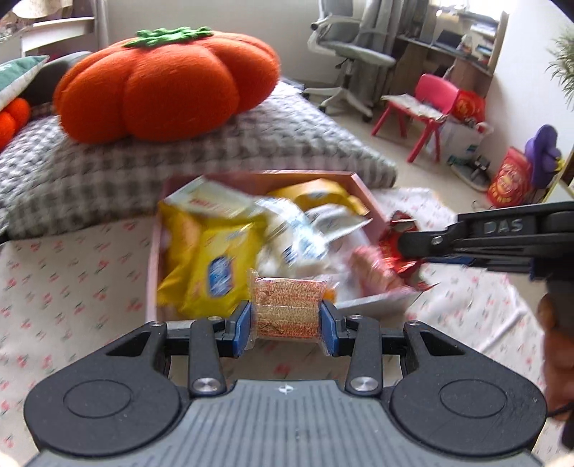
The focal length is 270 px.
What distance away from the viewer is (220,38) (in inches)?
11.98

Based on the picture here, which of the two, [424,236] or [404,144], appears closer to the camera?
[424,236]

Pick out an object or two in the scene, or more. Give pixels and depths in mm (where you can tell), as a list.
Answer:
- pink-rimmed cardboard snack box (153, 258): 213 mm
- clear-wrapped orange cracker pack (286, 308)
- red candy wrapper (390, 244): 188 mm

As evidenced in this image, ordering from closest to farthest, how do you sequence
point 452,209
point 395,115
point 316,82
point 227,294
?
1. point 227,294
2. point 452,209
3. point 395,115
4. point 316,82

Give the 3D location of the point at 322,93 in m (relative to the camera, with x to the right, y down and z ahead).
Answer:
(0.275, -1.086, 1.699)

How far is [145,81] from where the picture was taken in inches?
8.77

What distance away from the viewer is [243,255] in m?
0.199

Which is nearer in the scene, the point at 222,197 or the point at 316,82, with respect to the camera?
the point at 222,197

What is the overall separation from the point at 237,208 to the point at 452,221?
376 mm

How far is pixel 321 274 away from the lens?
213mm

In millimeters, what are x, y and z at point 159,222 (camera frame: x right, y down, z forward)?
(-122, -22, 241)

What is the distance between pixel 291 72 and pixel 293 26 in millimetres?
412

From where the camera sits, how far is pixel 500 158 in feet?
3.835

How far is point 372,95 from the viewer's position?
5.893ft

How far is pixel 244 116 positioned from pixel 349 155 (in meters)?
0.175

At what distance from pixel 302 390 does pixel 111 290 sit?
0.252m

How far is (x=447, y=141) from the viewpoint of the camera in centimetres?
132.1

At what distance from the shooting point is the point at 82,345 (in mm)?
186
